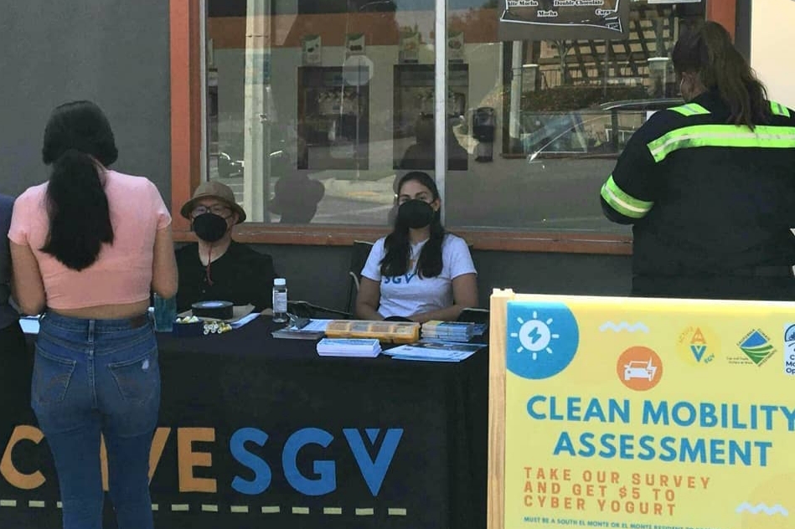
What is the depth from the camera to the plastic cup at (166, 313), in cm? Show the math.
Opposite edges: (165, 298), (165, 332)
Actual size across the view ≈ 13.0 cm
Apparent size = 332 - 298 = 34 px
Focal length ≈ 1230 px
Distance from the camera = focal length · actual size / apparent size = 1230 · 13.0 / 34 = 470.3 cm
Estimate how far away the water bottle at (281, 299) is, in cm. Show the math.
Opposite edges: (279, 277), (280, 322)
Actual size across the view ≈ 18.5 cm
Apparent size = √((280 - 279)² + (322 - 277)²) = 45 px
Distance from the camera = focal length · actual size / apparent size = 1230 · 18.5 / 45 = 505.7 cm
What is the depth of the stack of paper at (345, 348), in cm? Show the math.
Opposite edges: (316, 347), (381, 349)
Actual size across the view ≈ 23.0 cm
Apparent size = √((381 - 316)² + (349 - 347)²) = 65 px
Distance from the camera = focal length · actual size / apparent size = 1230 · 23.0 / 65 = 435.2 cm
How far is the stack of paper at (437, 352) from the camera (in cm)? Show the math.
Opposite edges: (383, 352), (476, 352)
Actual size across the view ≈ 32.6 cm
Apparent size = 476 - 383 = 93 px
Distance from the camera = focal length · actual size / apparent size = 1230 · 32.6 / 93 = 431.2 cm
